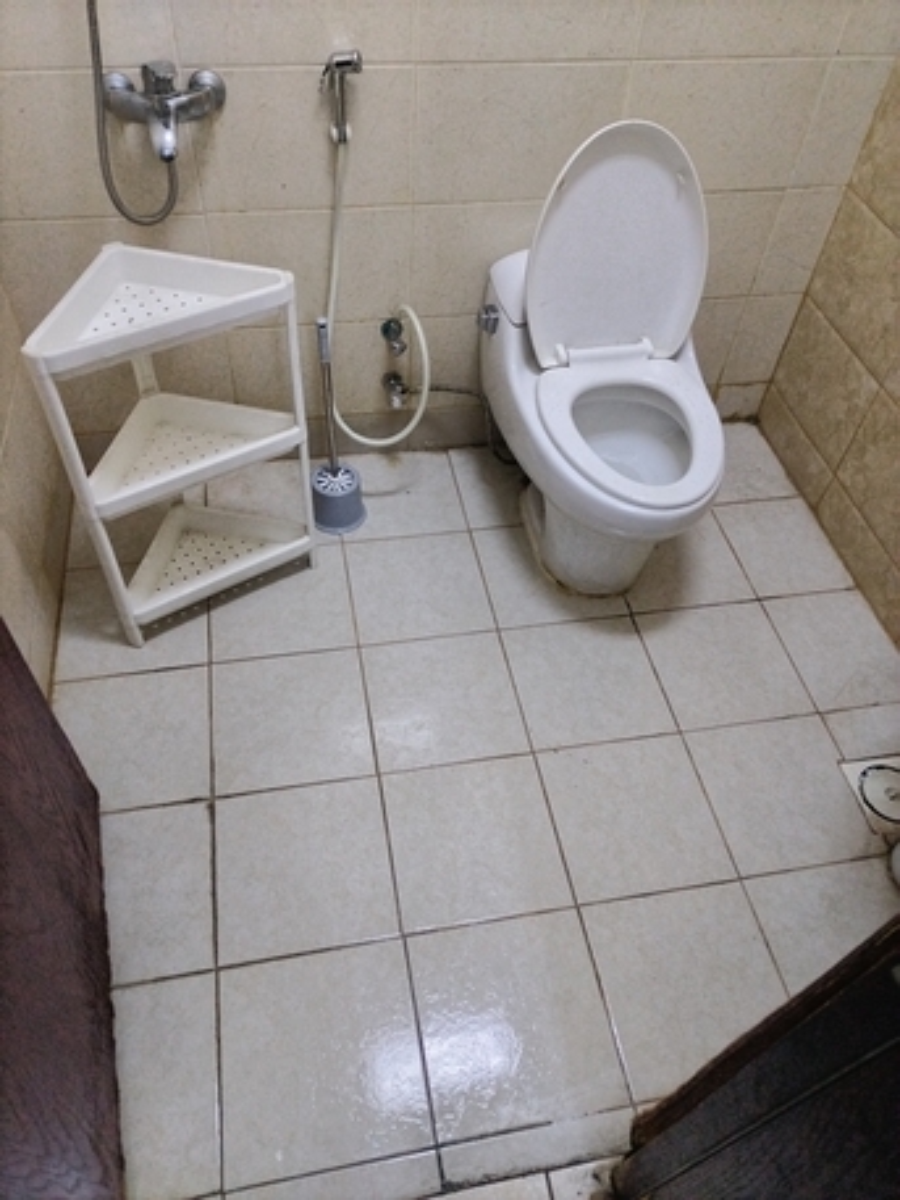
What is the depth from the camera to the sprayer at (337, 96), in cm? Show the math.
Edge pixels: (352, 49), (336, 146)
Actual size across the line of sight ~ 17.0 cm
Size in the image = sqrt((352 - 336)**2 + (146 - 49)**2) = 98 px
Focal length ~ 900 px
Distance from the camera = focal length * actual size / size in the image = 900 * 17.0 / 98 = 156.1 cm
